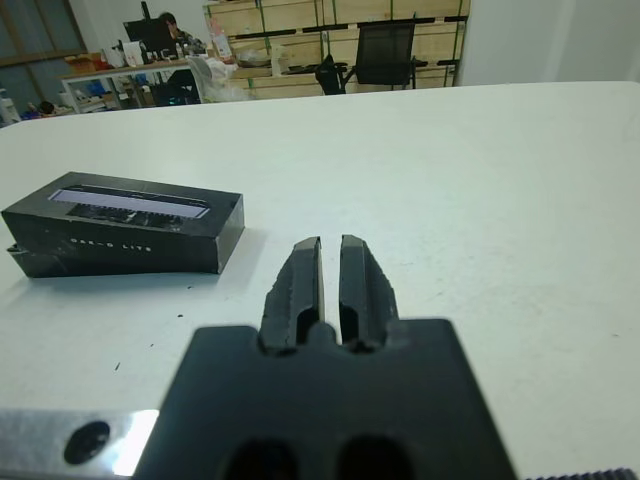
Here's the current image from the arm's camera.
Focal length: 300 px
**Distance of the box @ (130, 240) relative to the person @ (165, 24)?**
about 180.6 inches

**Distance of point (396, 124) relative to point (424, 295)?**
about 12.8 inches

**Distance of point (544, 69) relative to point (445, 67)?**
about 27.3 inches

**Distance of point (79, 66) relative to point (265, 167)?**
about 163.5 inches

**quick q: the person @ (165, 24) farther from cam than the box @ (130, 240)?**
yep

